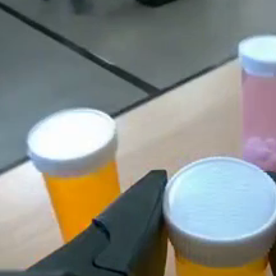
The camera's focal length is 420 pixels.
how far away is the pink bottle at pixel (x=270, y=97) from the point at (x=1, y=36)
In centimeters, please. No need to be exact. 318 cm
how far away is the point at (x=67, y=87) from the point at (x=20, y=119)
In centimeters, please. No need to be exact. 35 cm
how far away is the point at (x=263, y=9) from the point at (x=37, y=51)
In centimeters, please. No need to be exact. 171 cm
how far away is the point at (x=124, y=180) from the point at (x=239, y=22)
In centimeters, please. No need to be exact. 295 cm
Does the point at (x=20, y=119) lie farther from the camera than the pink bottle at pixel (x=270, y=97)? yes
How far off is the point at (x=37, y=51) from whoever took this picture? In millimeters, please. 2808 mm
